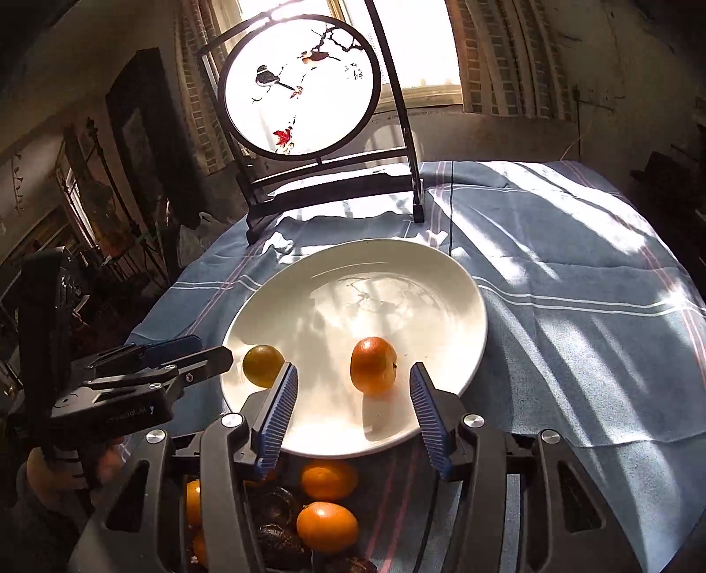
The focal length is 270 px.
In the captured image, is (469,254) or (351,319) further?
(469,254)

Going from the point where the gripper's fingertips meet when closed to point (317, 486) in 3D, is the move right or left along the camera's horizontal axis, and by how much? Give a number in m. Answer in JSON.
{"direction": "left", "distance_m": 0.025}

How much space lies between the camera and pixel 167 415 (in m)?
0.11

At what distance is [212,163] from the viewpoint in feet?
3.34

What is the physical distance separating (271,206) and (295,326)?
35.9 cm

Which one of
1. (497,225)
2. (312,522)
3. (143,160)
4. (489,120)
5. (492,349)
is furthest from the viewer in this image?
(143,160)

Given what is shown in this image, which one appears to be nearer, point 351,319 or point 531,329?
point 531,329

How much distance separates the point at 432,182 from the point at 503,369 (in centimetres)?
45.7

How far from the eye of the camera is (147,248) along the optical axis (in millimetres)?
1685

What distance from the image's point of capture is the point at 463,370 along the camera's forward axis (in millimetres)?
178

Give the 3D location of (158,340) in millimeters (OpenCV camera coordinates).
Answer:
(-318, 65, 354)

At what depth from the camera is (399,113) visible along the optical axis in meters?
0.36

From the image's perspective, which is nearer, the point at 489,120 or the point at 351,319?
the point at 351,319

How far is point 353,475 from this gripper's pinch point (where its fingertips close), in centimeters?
8.0

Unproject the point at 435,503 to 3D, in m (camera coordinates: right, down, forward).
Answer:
(0.053, 0.134, 0.136)

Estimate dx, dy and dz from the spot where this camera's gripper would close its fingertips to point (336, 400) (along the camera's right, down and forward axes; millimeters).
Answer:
(-16, 47, 86)

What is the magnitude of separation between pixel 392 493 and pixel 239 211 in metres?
1.37

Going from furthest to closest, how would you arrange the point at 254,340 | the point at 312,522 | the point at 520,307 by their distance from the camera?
the point at 254,340, the point at 520,307, the point at 312,522

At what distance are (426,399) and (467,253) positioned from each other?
27.5 centimetres

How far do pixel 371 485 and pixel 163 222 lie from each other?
1917 millimetres

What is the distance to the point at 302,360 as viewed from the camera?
10.14 inches

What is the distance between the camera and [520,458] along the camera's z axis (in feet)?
0.20

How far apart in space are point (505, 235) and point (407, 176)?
210 mm

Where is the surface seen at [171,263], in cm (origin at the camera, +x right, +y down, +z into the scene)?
(-124.7, -25.1, 153.2)

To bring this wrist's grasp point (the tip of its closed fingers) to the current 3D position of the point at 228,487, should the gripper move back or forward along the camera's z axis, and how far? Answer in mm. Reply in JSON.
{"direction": "back", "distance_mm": 81}

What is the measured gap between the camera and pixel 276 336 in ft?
0.95

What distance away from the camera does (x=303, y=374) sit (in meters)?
0.24
